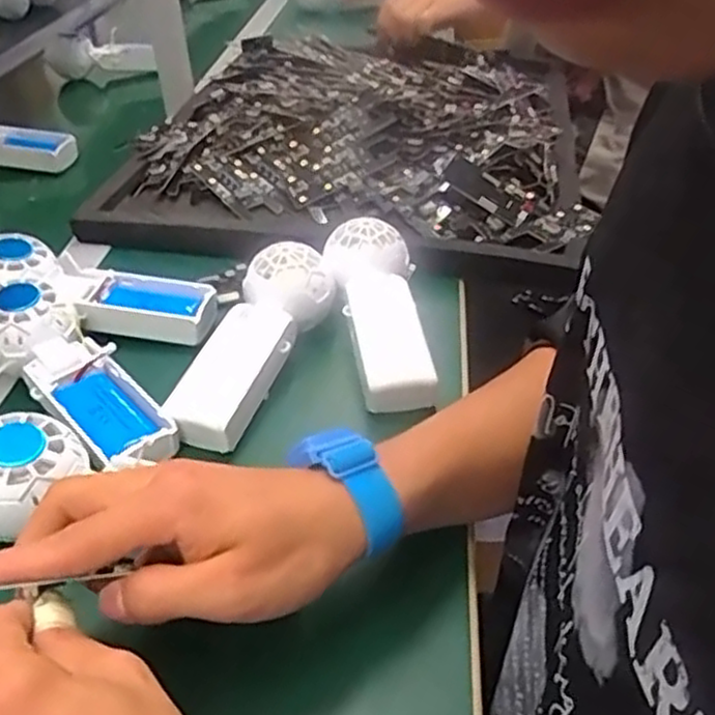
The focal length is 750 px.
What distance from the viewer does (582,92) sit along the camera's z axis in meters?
1.09

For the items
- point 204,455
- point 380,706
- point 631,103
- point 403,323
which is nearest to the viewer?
point 380,706

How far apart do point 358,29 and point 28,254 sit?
858 mm

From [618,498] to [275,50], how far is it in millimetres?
802

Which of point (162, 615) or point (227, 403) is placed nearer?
point (162, 615)

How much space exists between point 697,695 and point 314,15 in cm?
121.5

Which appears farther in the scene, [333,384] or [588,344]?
[333,384]

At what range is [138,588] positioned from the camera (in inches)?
11.46

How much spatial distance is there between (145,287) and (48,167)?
313 millimetres

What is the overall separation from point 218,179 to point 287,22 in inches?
24.76

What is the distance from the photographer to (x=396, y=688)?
334mm

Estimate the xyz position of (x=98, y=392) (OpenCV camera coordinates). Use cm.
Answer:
(-15.5, 2.1, 44.8)

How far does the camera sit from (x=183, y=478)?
0.30 meters

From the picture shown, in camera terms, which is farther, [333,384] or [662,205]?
[333,384]

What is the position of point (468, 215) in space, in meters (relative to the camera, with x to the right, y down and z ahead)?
(0.093, -0.119, 0.624)

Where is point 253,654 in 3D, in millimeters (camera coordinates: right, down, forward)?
(-48, 138, 349)

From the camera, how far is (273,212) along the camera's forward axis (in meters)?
0.67

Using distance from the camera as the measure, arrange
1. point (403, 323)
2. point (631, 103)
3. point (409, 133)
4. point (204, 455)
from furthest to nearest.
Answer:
point (631, 103) > point (409, 133) > point (403, 323) > point (204, 455)

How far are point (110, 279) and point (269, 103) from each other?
0.30 metres

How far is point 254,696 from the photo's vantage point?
33.0 centimetres

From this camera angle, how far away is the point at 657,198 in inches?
11.39

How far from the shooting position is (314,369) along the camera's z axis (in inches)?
20.30

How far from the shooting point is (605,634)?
0.723ft
